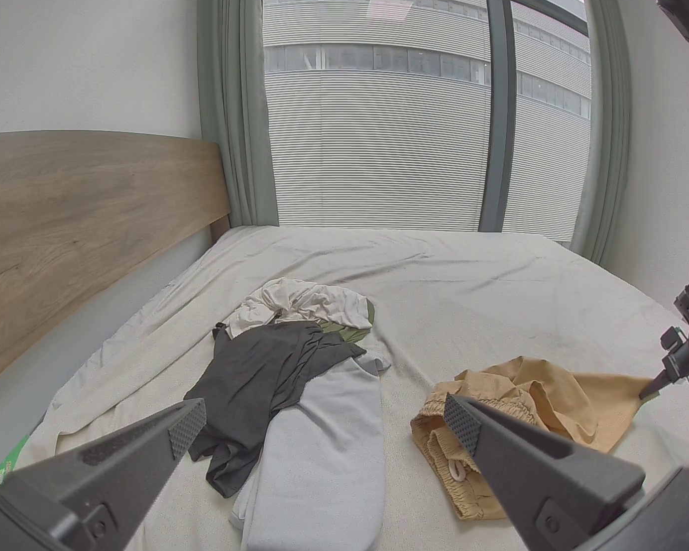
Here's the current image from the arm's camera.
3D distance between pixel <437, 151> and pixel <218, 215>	1.29 m
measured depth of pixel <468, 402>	0.09 m
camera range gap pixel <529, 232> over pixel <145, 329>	1.07 m
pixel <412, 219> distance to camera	1.55 m
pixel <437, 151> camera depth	1.41 m
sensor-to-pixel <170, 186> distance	0.76 m
